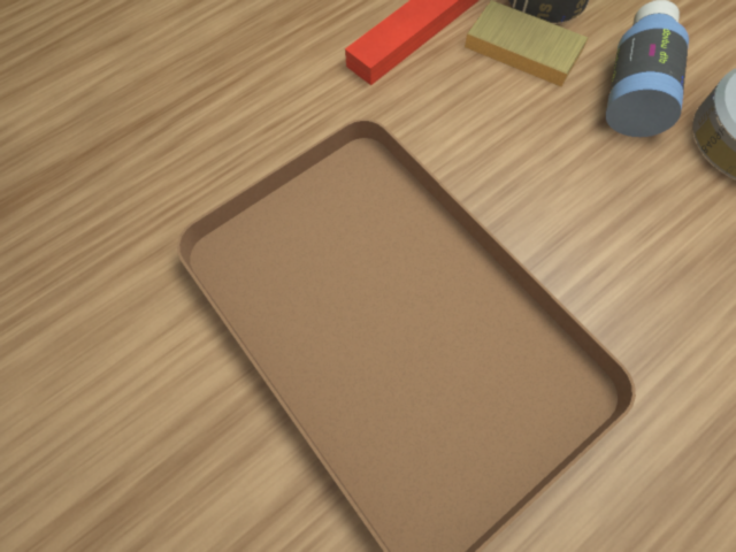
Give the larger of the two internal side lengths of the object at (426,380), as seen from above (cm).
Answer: 25
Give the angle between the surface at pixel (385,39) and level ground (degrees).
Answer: 0
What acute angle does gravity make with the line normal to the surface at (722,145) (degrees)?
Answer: 90
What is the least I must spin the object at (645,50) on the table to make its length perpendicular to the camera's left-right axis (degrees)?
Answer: 21
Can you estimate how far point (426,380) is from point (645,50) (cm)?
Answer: 27
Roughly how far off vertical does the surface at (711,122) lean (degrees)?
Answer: 0
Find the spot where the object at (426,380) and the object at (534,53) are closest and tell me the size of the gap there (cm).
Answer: 11
